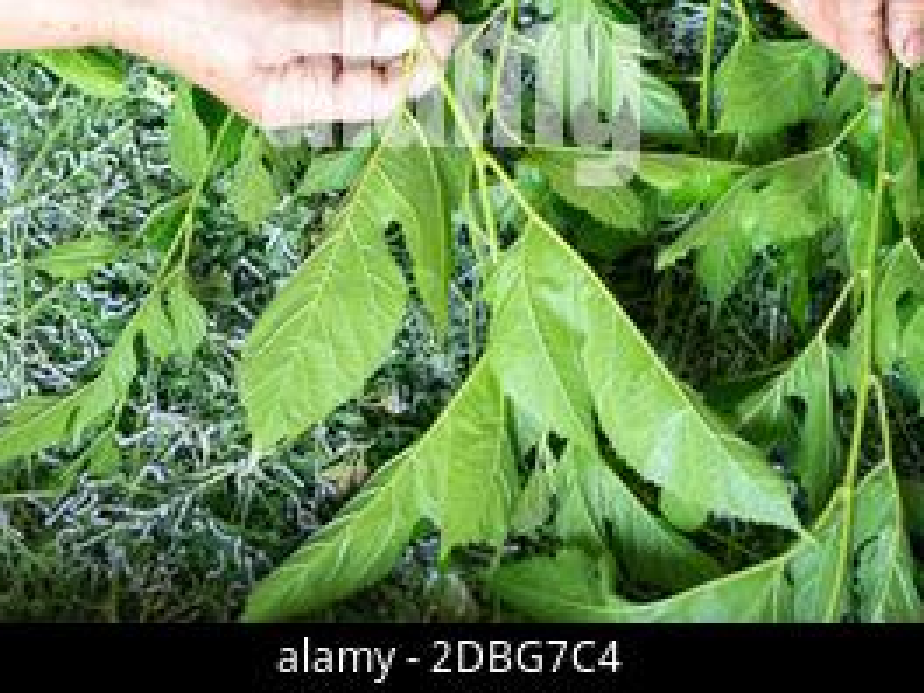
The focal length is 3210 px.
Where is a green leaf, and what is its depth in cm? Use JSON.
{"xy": [348, 295], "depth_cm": 139.2}
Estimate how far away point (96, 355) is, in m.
1.498
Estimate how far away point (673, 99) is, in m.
1.474
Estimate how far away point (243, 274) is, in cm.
150.8
